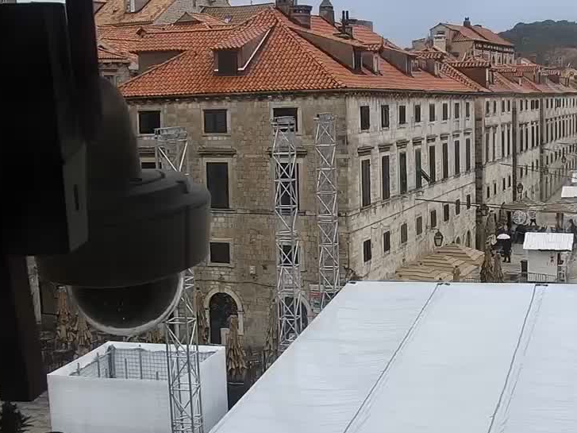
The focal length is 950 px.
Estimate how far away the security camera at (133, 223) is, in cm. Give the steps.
Edges: (101, 79), (135, 334)
Physical span ≈ 40.0 cm
Apparent span = √((135 - 101)² + (334 - 79)²) = 257 px
Distance = focal length × physical span / apparent span = 950 × 40.0 / 257 = 147.9 cm
